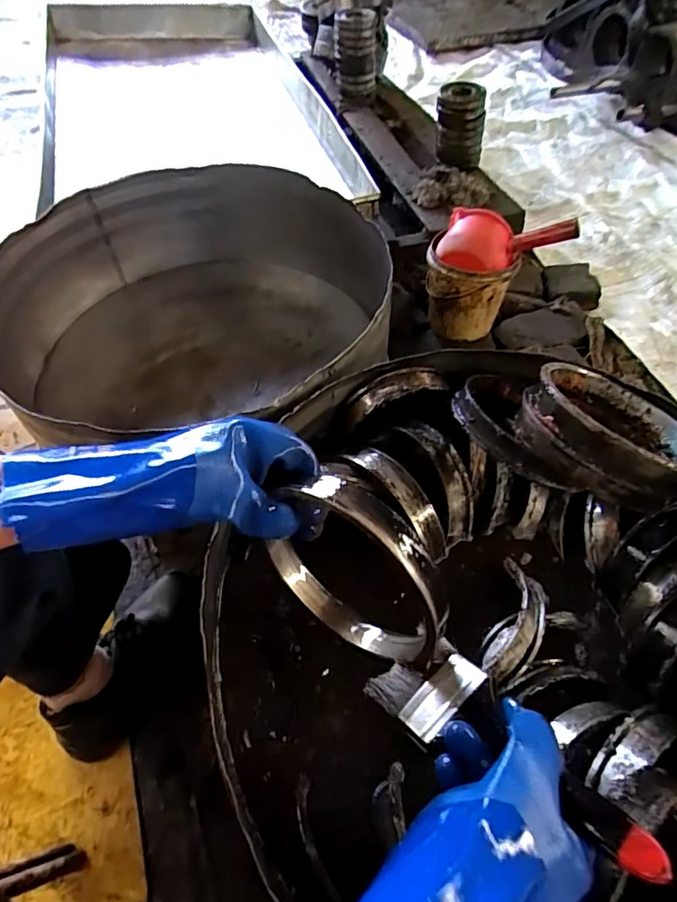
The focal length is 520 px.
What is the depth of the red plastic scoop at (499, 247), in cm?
97.4
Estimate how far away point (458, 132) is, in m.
1.287
